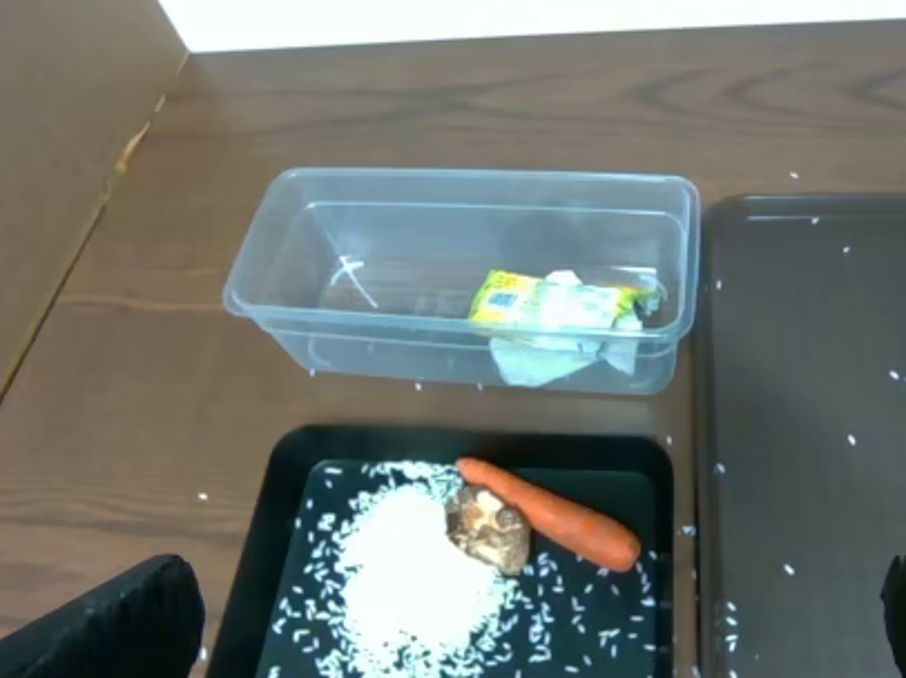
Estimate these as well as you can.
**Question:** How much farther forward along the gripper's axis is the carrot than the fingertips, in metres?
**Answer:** 0.284 meters.

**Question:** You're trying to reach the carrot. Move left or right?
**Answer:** Right.

